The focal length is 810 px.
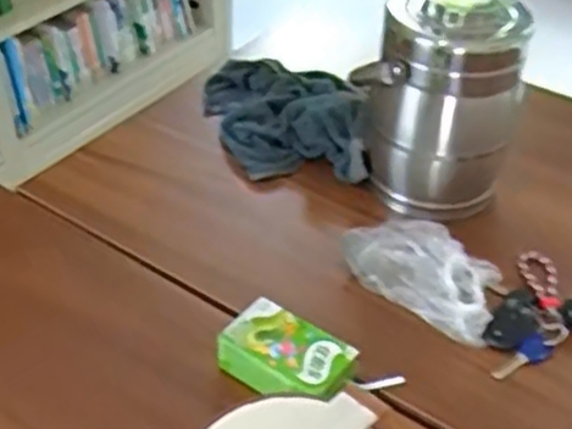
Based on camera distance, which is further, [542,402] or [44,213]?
[44,213]

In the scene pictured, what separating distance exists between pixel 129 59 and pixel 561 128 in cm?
151.7

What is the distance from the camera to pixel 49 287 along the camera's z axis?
2.697ft

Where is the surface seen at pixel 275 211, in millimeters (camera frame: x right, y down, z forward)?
(-13, -3, 927)

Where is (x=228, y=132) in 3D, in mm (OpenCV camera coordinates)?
(-70, -101, 992)

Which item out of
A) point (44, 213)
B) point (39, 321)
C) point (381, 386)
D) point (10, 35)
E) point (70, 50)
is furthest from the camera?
point (70, 50)

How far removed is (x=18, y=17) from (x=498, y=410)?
5.334ft

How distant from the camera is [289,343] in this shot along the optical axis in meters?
0.708

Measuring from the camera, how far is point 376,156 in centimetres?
91.1

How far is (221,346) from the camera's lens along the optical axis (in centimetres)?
70.7

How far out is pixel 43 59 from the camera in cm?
205.6

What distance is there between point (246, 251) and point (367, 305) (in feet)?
0.528

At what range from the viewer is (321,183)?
94.4 cm

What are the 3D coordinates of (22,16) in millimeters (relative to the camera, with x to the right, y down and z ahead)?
(-635, -477, 1950)

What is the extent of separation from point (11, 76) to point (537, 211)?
1.449m

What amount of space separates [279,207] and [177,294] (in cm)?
16.6

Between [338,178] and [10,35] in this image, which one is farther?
[10,35]

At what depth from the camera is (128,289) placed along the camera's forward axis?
2.739 ft

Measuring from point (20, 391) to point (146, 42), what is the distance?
5.861 ft

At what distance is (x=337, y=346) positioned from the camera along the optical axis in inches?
27.78

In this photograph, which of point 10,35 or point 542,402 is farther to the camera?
point 10,35

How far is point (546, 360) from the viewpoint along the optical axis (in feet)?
2.473

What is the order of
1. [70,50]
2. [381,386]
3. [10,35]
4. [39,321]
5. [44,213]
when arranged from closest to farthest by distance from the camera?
[381,386]
[39,321]
[44,213]
[10,35]
[70,50]
